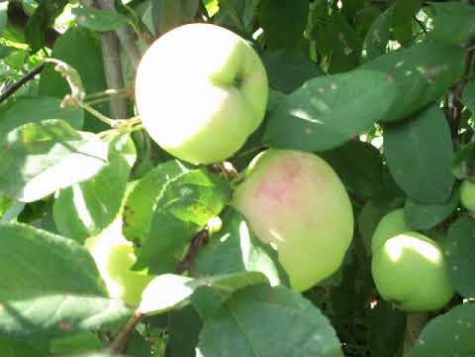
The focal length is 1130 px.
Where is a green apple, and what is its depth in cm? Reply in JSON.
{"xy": [201, 92], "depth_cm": 53.2}
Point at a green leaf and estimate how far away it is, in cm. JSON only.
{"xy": [330, 111], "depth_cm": 58.3}
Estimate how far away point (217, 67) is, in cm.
54.0
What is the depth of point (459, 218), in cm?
74.2
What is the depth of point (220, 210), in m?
0.563
